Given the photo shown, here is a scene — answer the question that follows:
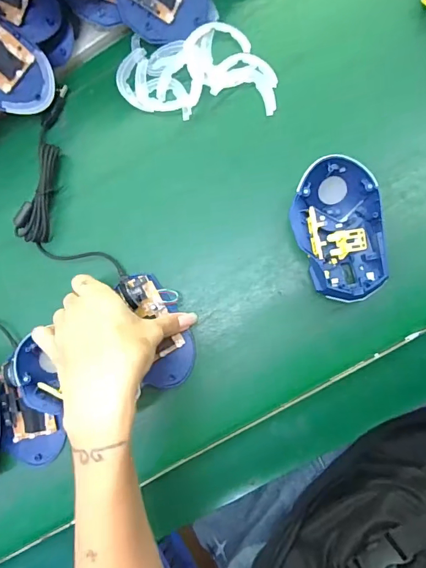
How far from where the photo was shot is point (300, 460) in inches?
14.91

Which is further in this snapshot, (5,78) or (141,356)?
(5,78)

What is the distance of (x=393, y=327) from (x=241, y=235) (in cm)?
16.4

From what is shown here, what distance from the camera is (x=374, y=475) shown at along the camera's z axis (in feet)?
1.416

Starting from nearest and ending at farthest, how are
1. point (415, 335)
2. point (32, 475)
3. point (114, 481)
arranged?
point (114, 481) < point (415, 335) < point (32, 475)

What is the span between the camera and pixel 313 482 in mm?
434

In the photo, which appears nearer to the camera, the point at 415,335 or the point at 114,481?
the point at 114,481

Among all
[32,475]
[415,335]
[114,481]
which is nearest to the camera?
[114,481]

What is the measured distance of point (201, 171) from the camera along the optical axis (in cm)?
42.3

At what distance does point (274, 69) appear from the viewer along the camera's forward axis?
40.3cm

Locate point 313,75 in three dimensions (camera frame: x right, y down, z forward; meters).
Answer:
(0.095, -0.197, 0.397)

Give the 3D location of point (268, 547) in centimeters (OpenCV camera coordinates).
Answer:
(5.5, 26.3, 41.9)

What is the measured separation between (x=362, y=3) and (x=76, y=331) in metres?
0.395

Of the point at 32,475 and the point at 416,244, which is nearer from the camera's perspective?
the point at 416,244

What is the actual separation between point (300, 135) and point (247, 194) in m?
0.074

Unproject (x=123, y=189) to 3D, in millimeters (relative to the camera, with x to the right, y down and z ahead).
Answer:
(-92, -97, 430)

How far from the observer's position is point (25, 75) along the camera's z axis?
1.313 feet

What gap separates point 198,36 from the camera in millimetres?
408

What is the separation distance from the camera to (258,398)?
394 millimetres

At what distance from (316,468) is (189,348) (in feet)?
0.608

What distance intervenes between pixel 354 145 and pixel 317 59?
0.089 metres

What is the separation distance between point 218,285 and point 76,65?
0.906 ft

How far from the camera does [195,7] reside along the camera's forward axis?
0.408 meters
